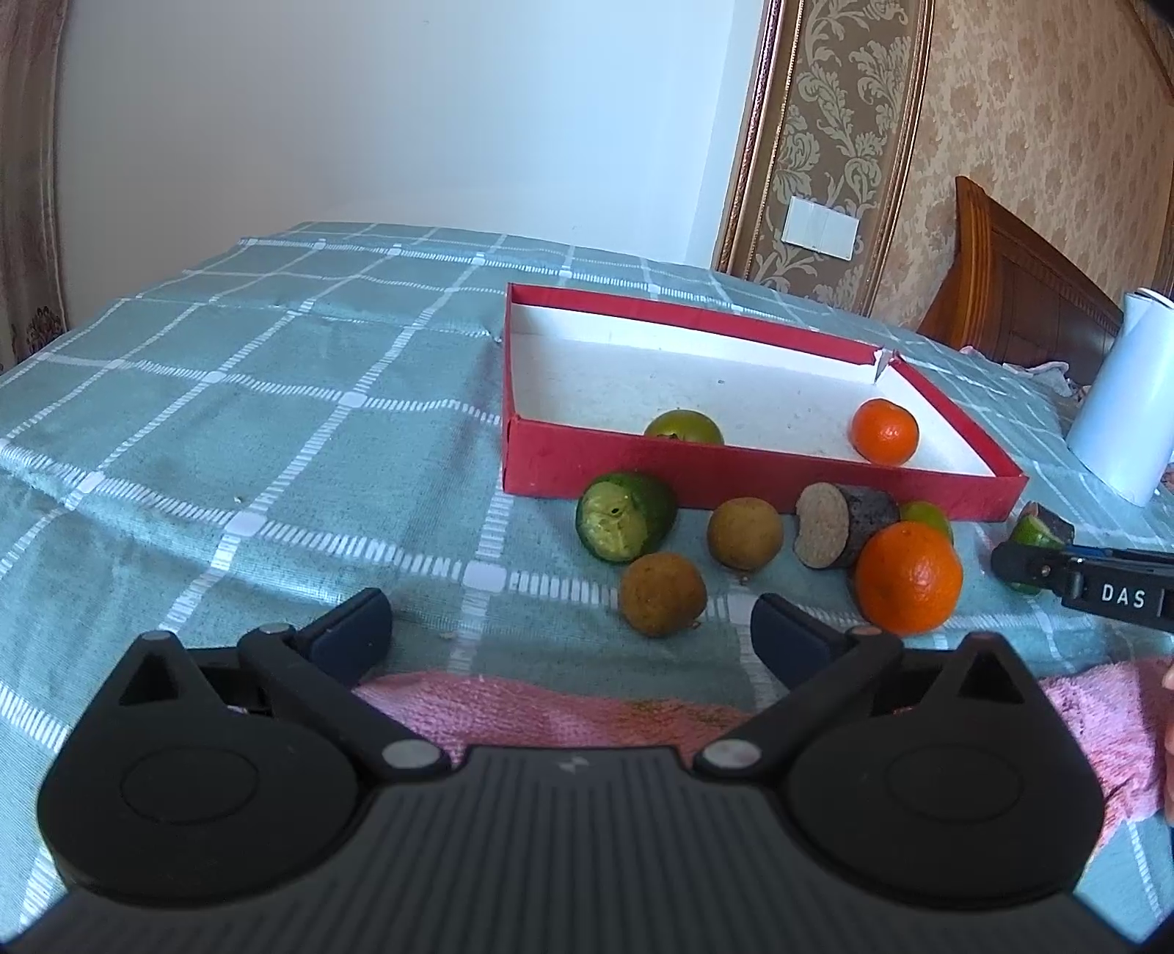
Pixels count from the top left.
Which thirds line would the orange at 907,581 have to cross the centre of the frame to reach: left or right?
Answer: left
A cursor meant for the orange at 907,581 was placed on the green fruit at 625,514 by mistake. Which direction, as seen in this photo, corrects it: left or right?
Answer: right
